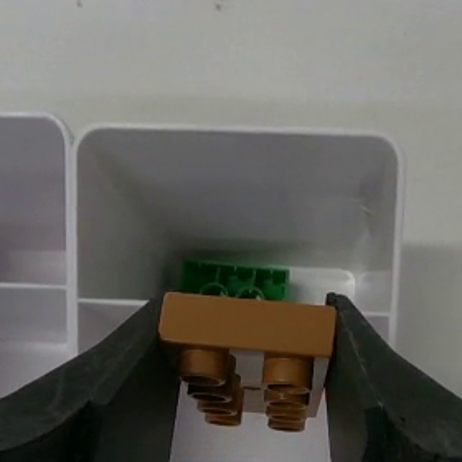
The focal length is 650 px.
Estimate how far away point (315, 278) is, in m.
0.305
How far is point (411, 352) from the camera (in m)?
0.295
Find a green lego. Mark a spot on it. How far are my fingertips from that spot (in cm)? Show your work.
Where the fingertips would meet: at (251, 311), depth ≈ 14.9 cm
Green lego: at (208, 278), depth ≈ 28.8 cm
Ahead = object depth - fingertip depth = 28.8 - 14.9 = 13.9 cm
Right of the fingertips ≈ -2.4 cm
Down from the fingertips ≈ 0.3 cm
Total distance = √(ahead² + right² + down²) = √(13.9² + (-2.4)² + 0.3²) = 14.1 cm
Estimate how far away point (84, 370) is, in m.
0.099
